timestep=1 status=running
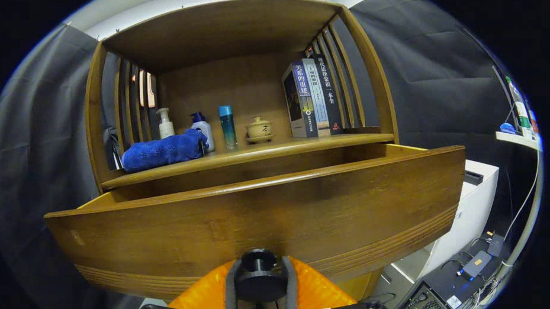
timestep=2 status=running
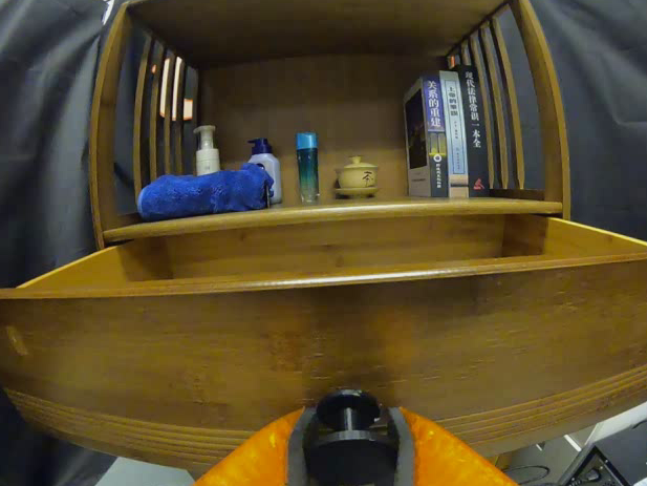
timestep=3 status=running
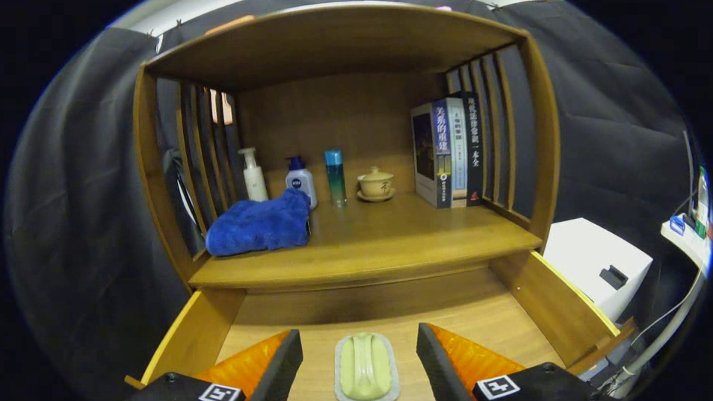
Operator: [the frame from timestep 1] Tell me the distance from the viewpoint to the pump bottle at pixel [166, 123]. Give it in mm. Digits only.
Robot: 527
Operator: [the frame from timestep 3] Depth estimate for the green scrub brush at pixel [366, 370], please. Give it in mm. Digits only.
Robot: 209
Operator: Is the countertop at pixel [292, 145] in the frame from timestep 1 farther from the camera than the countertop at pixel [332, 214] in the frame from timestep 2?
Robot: no
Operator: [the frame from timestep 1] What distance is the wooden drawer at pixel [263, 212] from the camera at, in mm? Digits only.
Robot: 127
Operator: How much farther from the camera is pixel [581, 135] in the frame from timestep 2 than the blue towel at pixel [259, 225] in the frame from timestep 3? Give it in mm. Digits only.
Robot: 583
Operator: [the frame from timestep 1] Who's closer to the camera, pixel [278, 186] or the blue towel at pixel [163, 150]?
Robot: pixel [278, 186]
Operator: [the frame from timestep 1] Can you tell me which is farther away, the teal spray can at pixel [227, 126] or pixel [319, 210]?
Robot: teal spray can at pixel [227, 126]
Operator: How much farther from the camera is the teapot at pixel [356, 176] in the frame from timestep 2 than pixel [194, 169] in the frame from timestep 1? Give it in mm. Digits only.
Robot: 345
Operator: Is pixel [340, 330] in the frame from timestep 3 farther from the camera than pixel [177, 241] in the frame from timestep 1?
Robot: yes
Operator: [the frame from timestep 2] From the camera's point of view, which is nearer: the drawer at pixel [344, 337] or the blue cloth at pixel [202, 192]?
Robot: drawer
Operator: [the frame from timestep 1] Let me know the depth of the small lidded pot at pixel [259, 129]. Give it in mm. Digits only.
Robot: 564
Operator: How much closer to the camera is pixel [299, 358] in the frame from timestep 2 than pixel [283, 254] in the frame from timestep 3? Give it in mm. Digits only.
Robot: 220
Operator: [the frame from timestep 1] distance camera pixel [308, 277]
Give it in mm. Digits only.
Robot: 95
